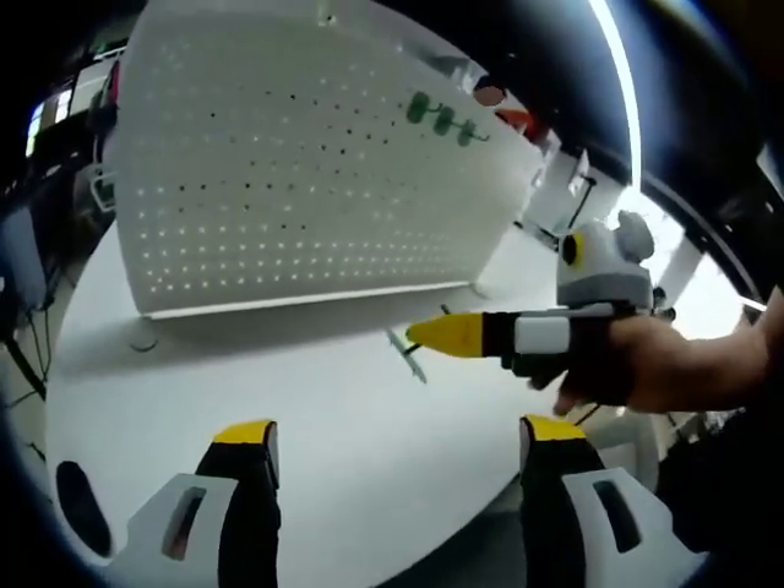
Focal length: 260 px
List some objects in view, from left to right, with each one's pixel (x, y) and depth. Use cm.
1. green plastic part: [419, 104], 26.3 cm
2. green plastic part: [445, 120], 29.7 cm
3. green plastic part: [467, 134], 33.2 cm

